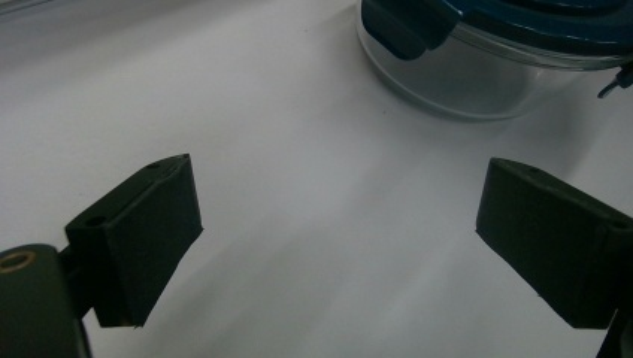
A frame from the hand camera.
I need to know which of the container at (478, 73) and the spot at pixel (38, 78) is farther from the camera.
The container at (478, 73).

Tell me how far into the scene the spot at pixel (66, 36) sits, measured from the camera.
About 16.9 centimetres.

Any idea how far the spot at pixel (547, 42) is from the container at (478, 73)?
About 9.3 centimetres.

Find the distance between the spot at pixel (66, 36) and the spot at pixel (161, 288).
About 16.7 centimetres.

Compared with the spot at pixel (547, 42), is the spot at pixel (129, 154) closer to the camera? Yes or no?
No.

